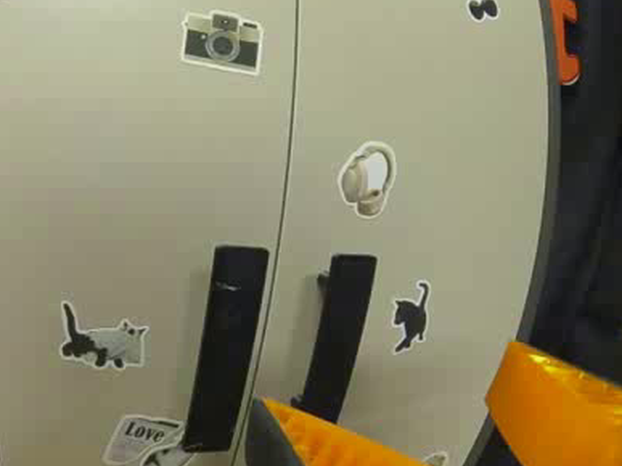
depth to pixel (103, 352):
27.0 cm.
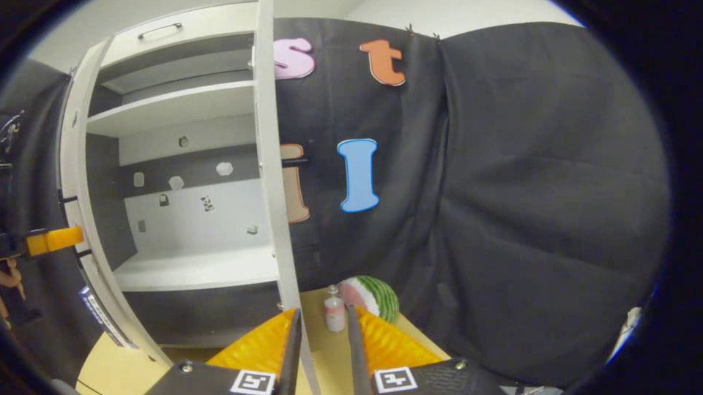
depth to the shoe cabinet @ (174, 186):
51.9 cm.
